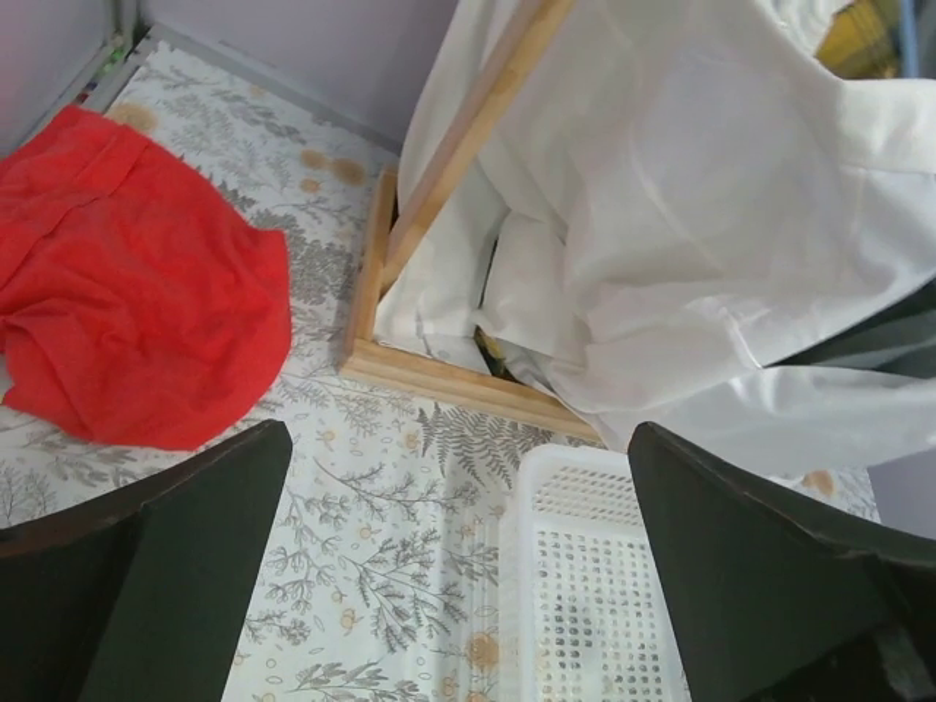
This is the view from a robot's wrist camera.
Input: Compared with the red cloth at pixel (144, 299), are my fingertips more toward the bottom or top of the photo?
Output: bottom
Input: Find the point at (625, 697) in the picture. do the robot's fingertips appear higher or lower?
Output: higher
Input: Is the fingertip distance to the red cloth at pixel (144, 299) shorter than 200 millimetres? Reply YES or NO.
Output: NO
